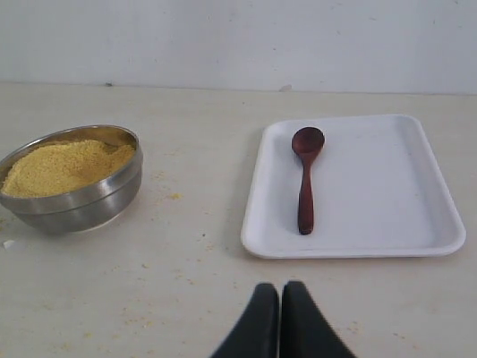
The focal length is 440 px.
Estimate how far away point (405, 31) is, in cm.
59.4
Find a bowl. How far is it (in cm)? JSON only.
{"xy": [86, 208], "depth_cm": 40.4}
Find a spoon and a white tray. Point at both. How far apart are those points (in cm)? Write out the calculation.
Spoon: pixel (309, 138), depth ≈ 52.9 cm
White tray: pixel (385, 203), depth ≈ 44.0 cm
Offset across the image ≈ 10.4 cm
Depth offset = 52.9 - 44.0 = 8.9 cm
Straight-line distance = √(offset across the image² + depth offset²) = √(10.4² + 8.9²) = 13.7 cm
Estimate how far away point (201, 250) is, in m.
0.407
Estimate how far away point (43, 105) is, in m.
0.734
